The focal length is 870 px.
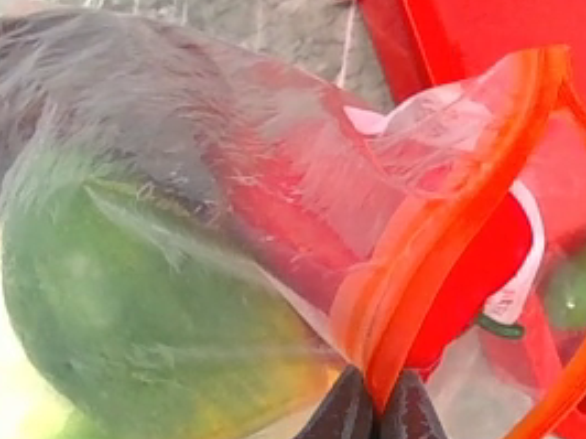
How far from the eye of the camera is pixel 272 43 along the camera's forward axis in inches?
15.57

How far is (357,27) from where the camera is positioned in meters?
0.408

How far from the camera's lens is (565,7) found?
0.439 m

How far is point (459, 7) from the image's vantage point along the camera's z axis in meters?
0.420

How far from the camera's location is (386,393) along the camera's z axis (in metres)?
0.128

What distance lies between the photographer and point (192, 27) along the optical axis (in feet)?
1.261
